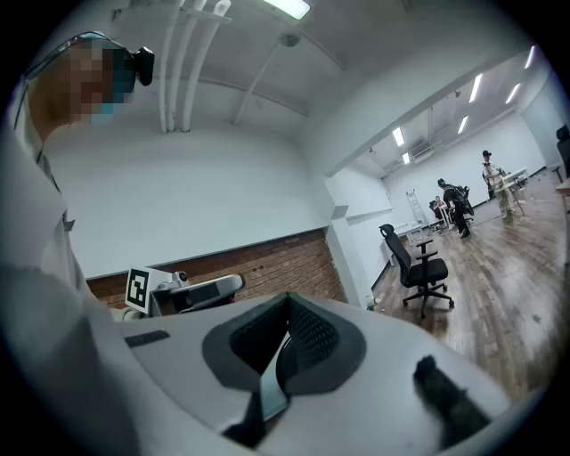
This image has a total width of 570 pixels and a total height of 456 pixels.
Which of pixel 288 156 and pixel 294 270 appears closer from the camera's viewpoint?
pixel 294 270

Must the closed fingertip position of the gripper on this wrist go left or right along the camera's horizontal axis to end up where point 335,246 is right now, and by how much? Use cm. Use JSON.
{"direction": "right", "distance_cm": 72.9}

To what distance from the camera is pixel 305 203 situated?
1.852m

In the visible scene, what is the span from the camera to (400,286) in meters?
1.972

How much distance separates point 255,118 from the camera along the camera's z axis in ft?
5.705

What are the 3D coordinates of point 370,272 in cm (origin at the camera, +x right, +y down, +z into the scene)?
(177.9, 96.5, 254.8)

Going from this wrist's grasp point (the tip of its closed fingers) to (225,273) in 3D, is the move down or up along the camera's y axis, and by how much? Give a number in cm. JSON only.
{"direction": "down", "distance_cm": 36.7}

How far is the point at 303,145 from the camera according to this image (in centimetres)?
223.2

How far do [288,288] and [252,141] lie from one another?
1.999 meters

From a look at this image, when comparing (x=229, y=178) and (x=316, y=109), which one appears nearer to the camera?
(x=229, y=178)

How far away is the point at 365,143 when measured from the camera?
4.814 ft

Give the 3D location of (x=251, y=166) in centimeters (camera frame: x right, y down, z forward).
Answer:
(-42.9, -73.4, 154.3)

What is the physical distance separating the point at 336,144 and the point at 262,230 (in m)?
1.648

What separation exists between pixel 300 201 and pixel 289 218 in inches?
14.59

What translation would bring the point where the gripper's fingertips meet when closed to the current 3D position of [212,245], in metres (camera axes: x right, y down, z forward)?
(-0.602, 0.098, 0.915)

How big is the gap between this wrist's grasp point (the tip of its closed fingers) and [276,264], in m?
1.380

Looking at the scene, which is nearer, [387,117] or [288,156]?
[387,117]

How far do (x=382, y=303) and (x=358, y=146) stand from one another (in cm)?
240.1

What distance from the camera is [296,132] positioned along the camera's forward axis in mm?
2257

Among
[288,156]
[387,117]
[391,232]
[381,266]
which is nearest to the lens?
[387,117]

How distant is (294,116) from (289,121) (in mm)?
130

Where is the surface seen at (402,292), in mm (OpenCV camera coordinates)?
(1968, 1121, 1756)

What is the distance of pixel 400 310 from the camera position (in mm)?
1366

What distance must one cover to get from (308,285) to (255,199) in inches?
46.65

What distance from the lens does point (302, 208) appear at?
1771 millimetres

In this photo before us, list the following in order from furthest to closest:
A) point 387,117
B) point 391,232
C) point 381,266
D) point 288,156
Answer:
point 381,266 > point 288,156 > point 391,232 > point 387,117

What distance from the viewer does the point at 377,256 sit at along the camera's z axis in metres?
3.012
